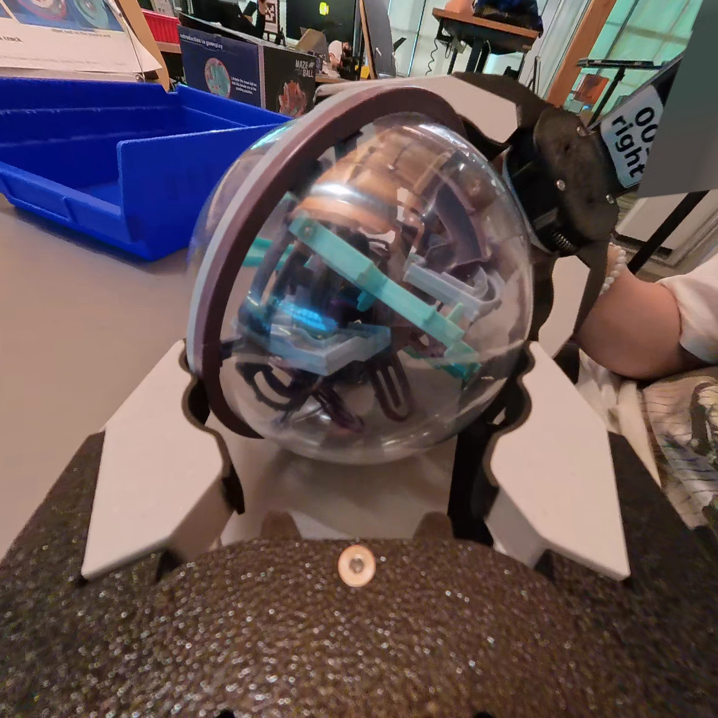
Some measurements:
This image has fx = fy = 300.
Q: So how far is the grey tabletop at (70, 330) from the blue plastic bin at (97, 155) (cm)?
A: My estimate is 30.8 cm.
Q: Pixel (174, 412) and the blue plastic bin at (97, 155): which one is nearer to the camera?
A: Pretty sure it's pixel (174, 412).
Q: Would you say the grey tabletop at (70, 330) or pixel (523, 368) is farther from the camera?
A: The grey tabletop at (70, 330) is more distant.
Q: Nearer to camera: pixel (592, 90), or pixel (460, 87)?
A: Pixel (460, 87) is nearer the lens.
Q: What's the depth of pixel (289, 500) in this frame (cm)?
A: Maybe 16.5 cm.
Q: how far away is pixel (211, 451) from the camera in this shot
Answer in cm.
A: It's 7.4 cm away.
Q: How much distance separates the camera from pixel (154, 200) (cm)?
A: About 26.7 cm.
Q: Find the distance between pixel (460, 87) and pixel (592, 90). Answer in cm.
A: Around 630.8 cm.
